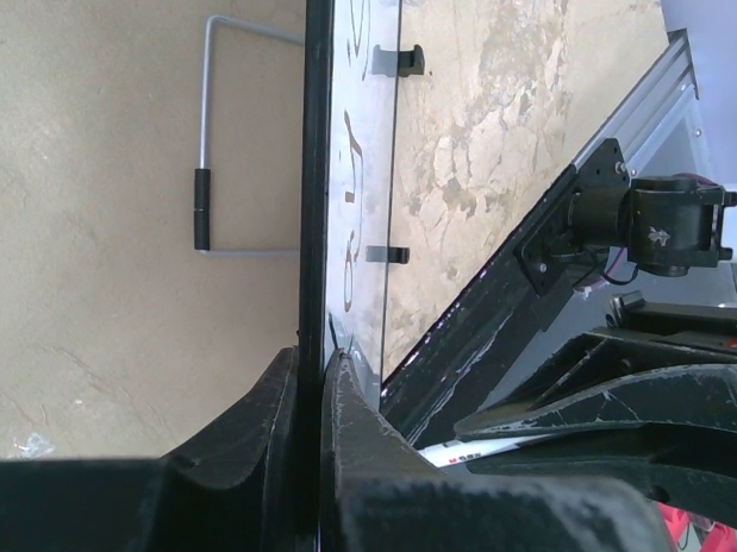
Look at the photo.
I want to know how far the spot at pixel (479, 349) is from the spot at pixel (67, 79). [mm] About 418 mm
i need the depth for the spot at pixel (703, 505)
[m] About 0.19 m
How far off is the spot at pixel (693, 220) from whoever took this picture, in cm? About 45 cm
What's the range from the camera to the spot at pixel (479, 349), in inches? About 21 in
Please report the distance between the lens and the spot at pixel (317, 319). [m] About 0.11 m
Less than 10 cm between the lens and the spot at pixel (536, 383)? Nope
